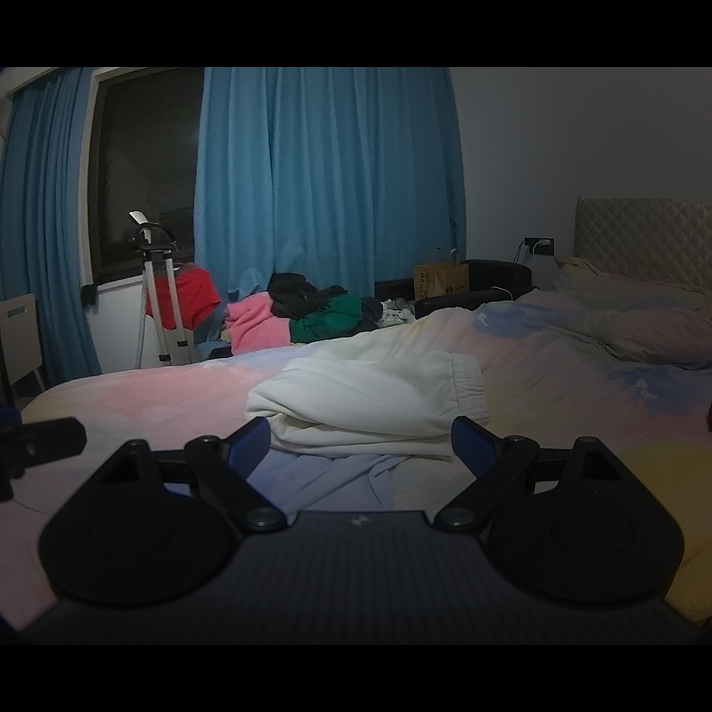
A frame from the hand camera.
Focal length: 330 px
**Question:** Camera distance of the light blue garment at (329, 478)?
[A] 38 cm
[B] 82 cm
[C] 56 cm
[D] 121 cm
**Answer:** A

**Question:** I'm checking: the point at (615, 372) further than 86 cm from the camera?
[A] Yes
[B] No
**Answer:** B

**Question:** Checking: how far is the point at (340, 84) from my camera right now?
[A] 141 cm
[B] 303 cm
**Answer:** A

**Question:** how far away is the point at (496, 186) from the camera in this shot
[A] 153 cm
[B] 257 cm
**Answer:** A

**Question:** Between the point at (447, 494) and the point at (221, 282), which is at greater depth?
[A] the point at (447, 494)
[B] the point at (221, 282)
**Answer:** B

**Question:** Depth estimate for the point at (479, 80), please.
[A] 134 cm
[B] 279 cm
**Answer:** A

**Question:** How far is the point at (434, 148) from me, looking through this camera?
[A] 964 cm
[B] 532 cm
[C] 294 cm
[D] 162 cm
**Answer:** D

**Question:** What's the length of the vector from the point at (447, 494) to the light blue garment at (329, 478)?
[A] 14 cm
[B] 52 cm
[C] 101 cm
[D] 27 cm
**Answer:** A

